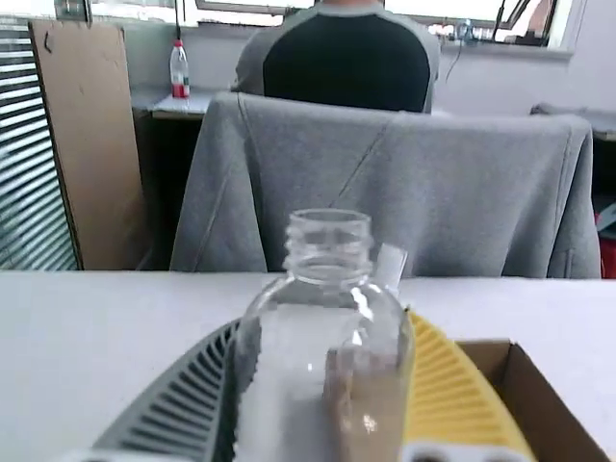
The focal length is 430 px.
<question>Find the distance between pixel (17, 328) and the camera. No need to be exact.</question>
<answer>0.40 m.</answer>
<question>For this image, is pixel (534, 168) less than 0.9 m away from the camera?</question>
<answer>Yes.</answer>
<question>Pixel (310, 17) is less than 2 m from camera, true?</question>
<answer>Yes.</answer>
